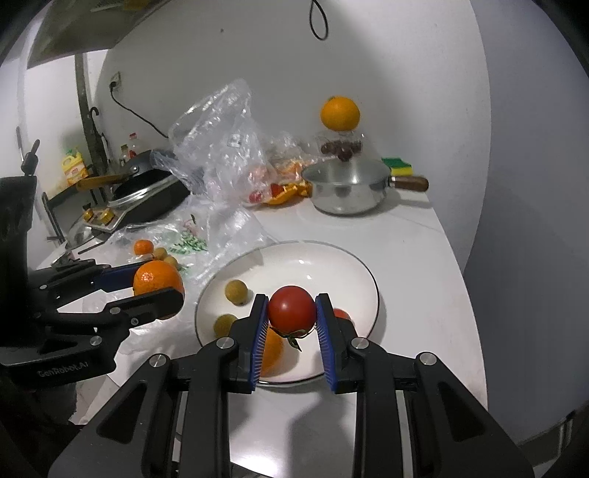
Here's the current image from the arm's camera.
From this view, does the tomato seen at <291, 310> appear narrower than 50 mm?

yes

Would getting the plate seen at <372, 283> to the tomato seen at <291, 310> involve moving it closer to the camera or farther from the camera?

closer

